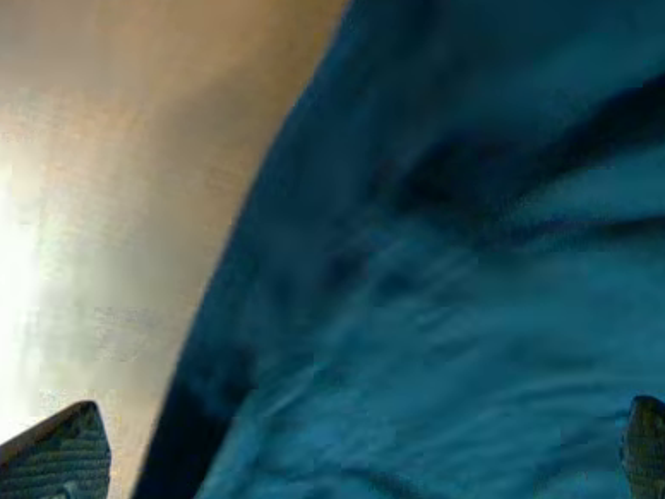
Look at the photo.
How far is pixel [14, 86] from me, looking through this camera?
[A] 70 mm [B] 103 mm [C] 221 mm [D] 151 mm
[D] 151 mm
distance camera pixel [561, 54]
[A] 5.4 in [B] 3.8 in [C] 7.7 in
[A] 5.4 in
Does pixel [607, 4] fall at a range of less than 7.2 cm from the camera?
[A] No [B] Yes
[A] No
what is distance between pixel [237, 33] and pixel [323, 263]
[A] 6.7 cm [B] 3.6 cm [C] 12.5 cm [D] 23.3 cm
[A] 6.7 cm
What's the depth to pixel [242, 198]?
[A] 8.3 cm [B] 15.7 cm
[B] 15.7 cm
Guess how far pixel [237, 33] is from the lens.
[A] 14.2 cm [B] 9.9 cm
[A] 14.2 cm
